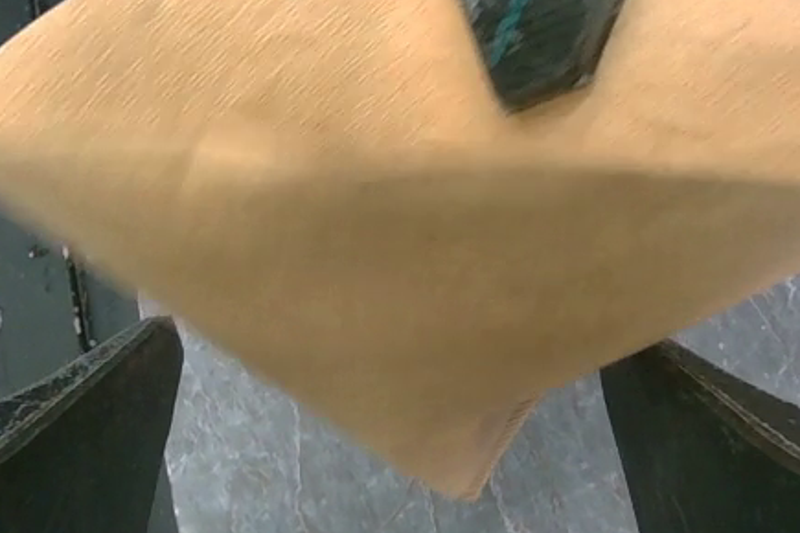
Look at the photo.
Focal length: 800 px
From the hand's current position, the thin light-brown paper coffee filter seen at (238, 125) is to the left.
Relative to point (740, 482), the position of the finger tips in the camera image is higher.
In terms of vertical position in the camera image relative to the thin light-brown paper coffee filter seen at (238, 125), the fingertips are further down.
